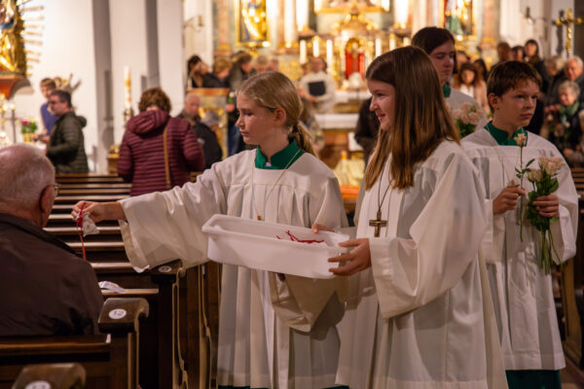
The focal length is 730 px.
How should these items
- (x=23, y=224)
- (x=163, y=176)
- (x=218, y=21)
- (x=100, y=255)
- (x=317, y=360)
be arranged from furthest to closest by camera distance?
(x=218, y=21) → (x=163, y=176) → (x=100, y=255) → (x=317, y=360) → (x=23, y=224)

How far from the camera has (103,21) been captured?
41.3 feet

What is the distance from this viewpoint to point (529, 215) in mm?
3223

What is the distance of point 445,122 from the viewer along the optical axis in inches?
98.9

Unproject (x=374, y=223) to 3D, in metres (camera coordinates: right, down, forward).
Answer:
(0.29, 0.10, 2.54)

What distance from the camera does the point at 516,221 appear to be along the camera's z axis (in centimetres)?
330

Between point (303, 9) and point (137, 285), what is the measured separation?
1518 centimetres

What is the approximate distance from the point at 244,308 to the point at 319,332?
308 millimetres

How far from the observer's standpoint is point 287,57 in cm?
1791

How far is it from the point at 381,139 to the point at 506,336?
3.92 ft

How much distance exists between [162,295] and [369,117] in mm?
2686

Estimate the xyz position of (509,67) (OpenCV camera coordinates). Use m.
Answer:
(0.99, -0.58, 3.32)

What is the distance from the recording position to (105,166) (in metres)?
12.6

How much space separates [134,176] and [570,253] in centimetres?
341

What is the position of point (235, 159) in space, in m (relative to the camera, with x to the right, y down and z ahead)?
(-0.24, -0.14, 3.05)

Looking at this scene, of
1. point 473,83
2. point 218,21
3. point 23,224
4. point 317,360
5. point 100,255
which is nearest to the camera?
point 23,224

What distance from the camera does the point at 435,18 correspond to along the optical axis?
56.9 ft

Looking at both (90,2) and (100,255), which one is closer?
(100,255)

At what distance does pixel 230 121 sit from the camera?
12.2 metres

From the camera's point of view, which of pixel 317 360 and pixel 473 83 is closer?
pixel 317 360

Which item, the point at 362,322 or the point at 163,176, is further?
the point at 163,176

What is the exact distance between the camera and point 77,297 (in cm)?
226

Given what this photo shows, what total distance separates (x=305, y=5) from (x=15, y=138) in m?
8.56
